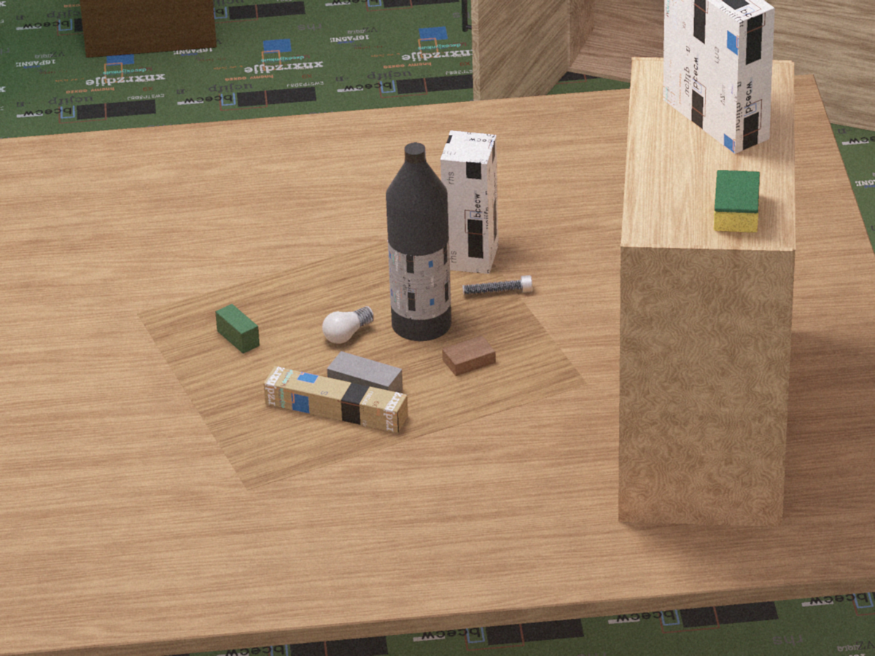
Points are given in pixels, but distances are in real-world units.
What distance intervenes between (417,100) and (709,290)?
92.74 inches

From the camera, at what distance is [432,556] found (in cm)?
450.1

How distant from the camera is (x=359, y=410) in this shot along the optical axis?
470.2cm

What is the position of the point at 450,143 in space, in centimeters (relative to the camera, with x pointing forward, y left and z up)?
(490.4, -1.9, 27.0)

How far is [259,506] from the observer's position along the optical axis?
4590mm

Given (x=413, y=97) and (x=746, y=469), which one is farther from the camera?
(x=413, y=97)

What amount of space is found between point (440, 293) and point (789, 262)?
0.72 meters

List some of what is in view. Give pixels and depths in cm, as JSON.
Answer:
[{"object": "bulb", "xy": [345, 323], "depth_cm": 483.9}, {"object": "bottle", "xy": [418, 249], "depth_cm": 476.2}]

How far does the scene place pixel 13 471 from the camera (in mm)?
4662

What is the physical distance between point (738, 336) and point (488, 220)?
69.7cm

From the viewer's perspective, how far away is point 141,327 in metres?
4.91

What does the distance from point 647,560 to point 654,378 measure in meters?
0.26

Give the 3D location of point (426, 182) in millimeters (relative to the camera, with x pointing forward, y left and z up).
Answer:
(4718, 16, 204)

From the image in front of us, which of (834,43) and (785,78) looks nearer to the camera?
(785,78)

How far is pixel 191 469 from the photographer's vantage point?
4.66 m

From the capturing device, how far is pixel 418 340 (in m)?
4.87

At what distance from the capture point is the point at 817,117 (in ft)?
17.34

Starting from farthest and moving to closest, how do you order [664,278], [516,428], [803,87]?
1. [803,87]
2. [516,428]
3. [664,278]
